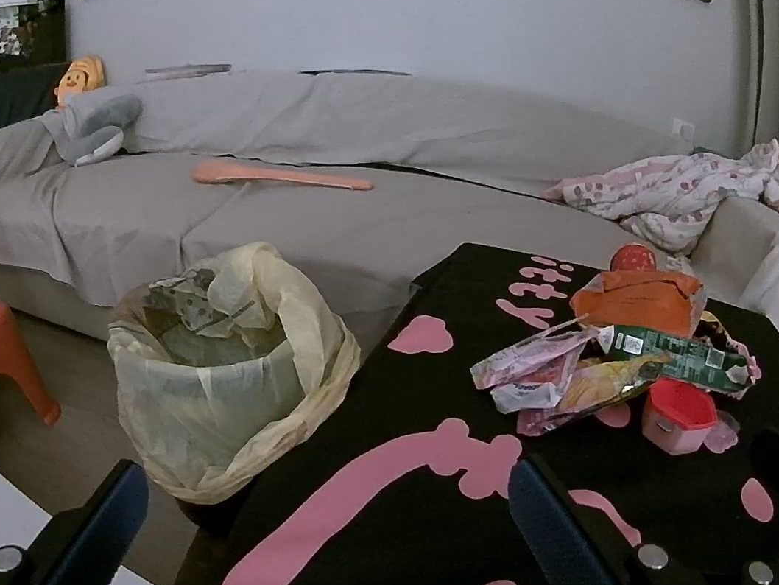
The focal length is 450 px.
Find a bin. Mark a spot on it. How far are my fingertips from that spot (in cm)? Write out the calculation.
Where the fingertips would meet: at (325, 459), depth ~ 13.1 cm
Bin: at (221, 402), depth ~ 35.8 cm
Forward = object depth - fingertip depth = 35.8 - 13.1 = 22.7 cm
Right of the fingertips ~ -8.5 cm
Down from the fingertips ~ 1.5 cm
Total distance = sqrt(forward**2 + right**2 + down**2) = sqrt(22.7**2 + (-8.5)**2 + 1.5**2) = 24.3 cm
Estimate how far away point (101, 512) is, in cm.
8.1
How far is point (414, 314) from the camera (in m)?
0.48
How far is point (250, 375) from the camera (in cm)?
35.8
